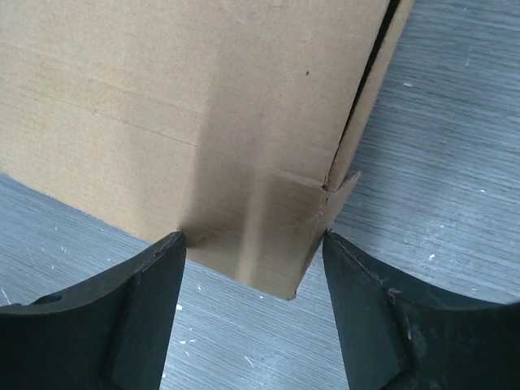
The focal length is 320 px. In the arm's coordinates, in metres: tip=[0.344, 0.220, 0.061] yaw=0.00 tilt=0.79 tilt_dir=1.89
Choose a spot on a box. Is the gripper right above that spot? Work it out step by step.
Box: pixel (165, 117)
Spot straight below the gripper: (251, 236)
Offset right in the image ≈ -0.030 m
Offset up in the image ≈ 0.053 m
Image right, in the arm's axes = (cos(yaw), sin(yaw)) = (cos(0.00), sin(0.00)) = (1.000, 0.000)
Image up, in the arm's axes = (-sin(yaw), cos(yaw)) = (0.000, 1.000)
Move = offset right · image right + offset up · image up = -0.030 · (1.000, 0.000) + 0.053 · (0.000, 1.000) = (-0.030, 0.053) m
Target = tip + move = (0.344, 0.220) + (-0.030, 0.053) = (0.314, 0.273) m
Length of the move = √((-0.030)² + 0.053²) = 0.061 m
Lined up (within 0.02 m)? 0.061 ≥ 0.02, so no
